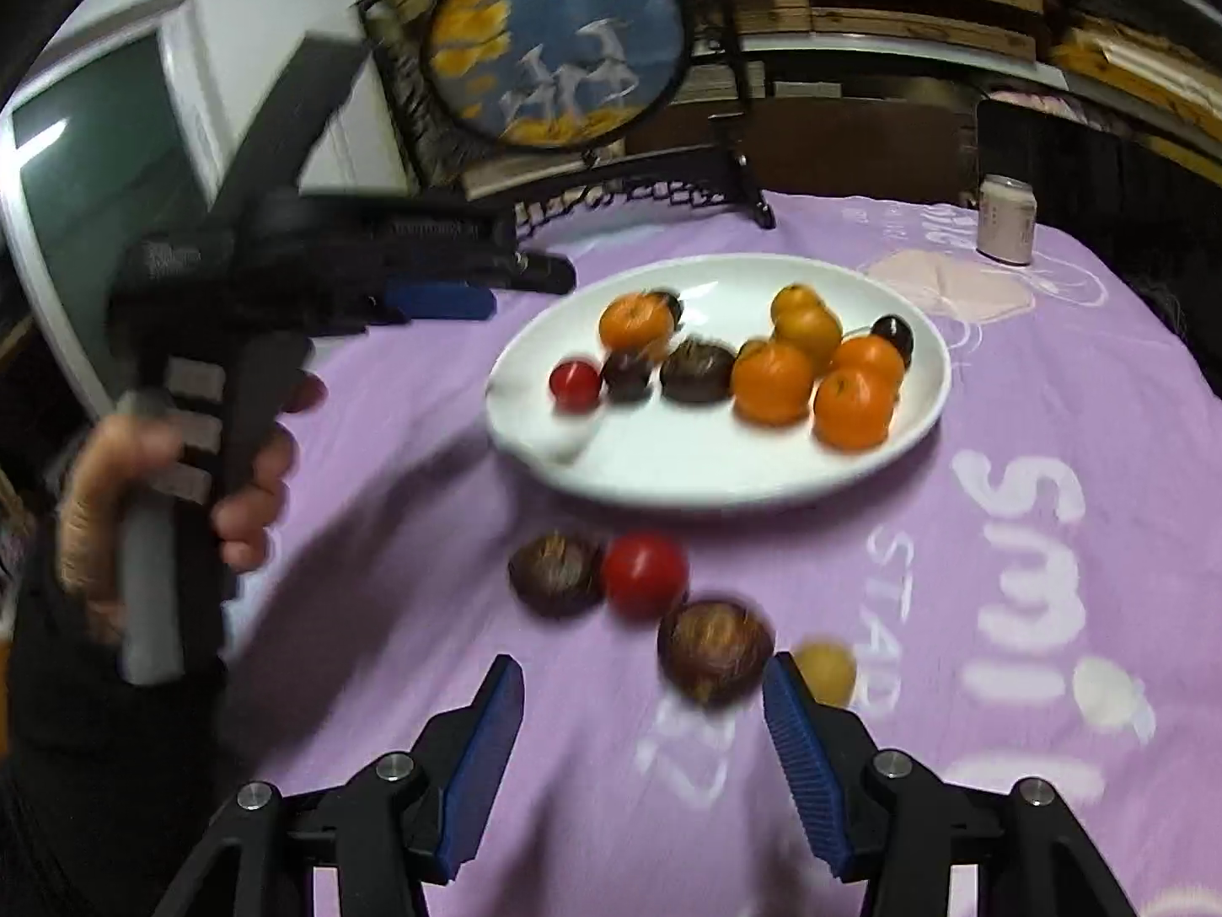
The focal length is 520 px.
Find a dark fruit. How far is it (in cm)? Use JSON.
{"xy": [717, 646], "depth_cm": 16.1}
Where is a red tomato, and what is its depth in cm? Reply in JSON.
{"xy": [646, 571], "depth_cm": 18.3}
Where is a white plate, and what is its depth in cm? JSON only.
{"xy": [656, 453], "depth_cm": 24.9}
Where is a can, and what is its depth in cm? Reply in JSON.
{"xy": [1007, 224], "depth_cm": 35.3}
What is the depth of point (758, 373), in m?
0.232
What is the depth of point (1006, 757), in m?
0.129
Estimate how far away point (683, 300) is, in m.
0.347
